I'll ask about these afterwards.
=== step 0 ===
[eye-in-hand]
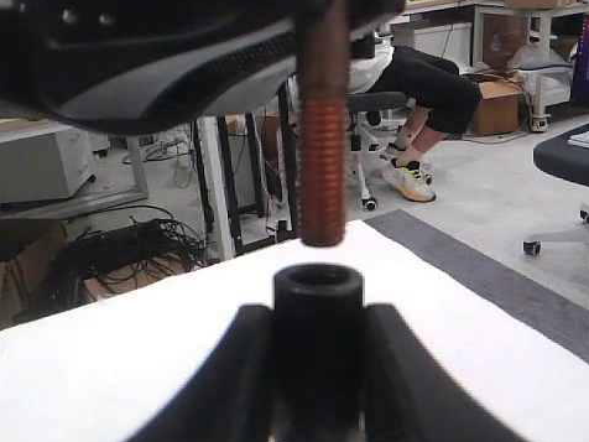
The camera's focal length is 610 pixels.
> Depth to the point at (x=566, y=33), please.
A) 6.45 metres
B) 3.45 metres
B
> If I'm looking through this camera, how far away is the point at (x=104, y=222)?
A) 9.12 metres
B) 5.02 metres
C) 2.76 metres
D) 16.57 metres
C
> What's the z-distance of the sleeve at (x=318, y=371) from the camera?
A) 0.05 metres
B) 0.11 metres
B
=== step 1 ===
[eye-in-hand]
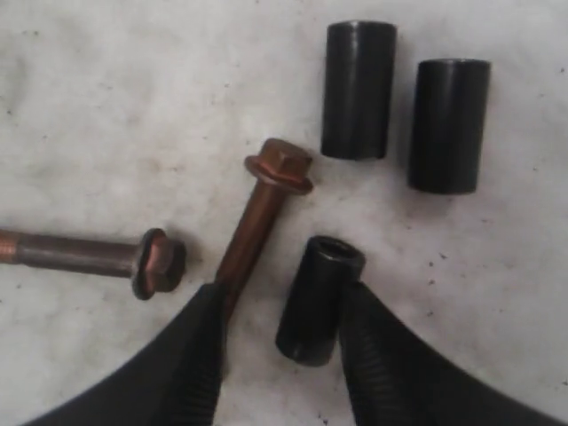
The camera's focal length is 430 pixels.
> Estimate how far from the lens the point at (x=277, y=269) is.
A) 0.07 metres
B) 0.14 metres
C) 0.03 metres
B
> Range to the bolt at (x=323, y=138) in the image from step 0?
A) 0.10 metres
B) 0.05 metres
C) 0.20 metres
A
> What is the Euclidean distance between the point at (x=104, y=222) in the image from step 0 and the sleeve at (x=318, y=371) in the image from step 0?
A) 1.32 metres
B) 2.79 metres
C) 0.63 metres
B
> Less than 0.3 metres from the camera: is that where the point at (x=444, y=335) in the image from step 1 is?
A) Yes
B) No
A
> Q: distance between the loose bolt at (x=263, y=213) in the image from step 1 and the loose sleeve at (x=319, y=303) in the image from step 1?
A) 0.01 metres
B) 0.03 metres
B
